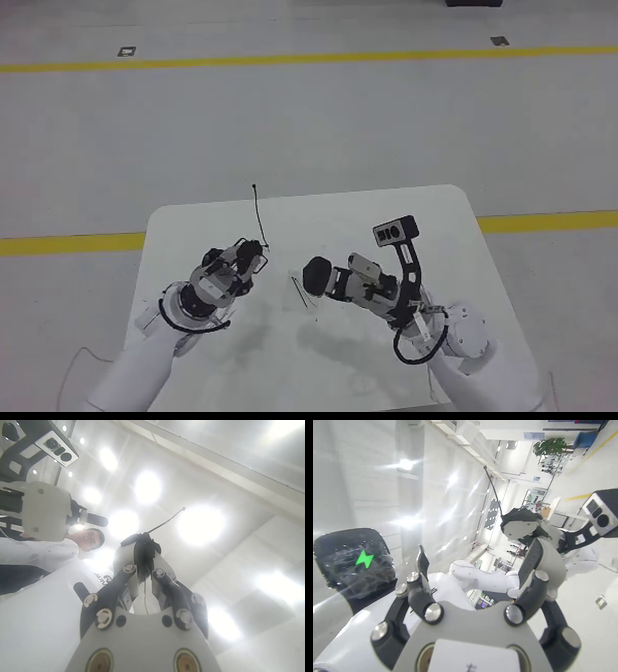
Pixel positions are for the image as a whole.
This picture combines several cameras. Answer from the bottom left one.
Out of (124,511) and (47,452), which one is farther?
(124,511)

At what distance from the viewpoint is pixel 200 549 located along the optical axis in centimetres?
511.0

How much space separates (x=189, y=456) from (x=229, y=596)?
621.7 cm

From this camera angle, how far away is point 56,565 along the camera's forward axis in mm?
394

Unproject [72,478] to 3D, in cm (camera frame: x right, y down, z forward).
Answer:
(-392.4, -354.3, 564.3)

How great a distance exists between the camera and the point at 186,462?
4.583m

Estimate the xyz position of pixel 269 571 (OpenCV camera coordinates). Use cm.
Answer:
(463.1, 98.6, 400.1)

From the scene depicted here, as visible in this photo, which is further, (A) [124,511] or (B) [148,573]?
(A) [124,511]

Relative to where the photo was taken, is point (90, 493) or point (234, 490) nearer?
point (234, 490)

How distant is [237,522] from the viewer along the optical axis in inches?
170.69

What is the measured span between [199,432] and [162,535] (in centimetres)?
400.6

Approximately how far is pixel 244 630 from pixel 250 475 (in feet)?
18.701

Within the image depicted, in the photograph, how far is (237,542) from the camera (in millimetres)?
4442

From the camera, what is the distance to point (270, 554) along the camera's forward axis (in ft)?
12.907

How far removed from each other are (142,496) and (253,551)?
5.250m

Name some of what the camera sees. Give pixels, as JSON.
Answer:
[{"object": "zip tie", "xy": [167, 521]}]

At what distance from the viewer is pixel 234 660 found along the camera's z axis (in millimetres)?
4089

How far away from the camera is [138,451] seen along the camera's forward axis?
4.985 metres
